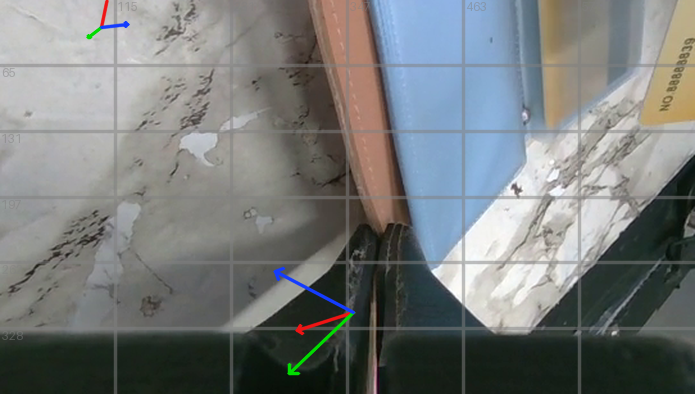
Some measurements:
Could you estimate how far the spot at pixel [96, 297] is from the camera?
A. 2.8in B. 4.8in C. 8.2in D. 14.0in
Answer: B. 4.8in
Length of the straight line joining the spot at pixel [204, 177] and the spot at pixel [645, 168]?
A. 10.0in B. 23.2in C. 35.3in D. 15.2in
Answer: A. 10.0in
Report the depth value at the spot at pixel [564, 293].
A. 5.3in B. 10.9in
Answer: B. 10.9in
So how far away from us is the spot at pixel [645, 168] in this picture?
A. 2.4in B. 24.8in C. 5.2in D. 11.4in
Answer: D. 11.4in
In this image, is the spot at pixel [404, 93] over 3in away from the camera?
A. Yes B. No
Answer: A. Yes
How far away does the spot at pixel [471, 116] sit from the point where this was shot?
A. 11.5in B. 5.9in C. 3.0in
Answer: B. 5.9in
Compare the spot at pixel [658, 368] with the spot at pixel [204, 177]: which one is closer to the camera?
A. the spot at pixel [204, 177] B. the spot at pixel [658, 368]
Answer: B. the spot at pixel [658, 368]
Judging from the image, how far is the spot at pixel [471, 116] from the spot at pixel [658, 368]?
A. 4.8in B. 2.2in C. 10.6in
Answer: A. 4.8in
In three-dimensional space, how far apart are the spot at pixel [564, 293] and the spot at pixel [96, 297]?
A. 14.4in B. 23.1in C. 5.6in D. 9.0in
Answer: D. 9.0in
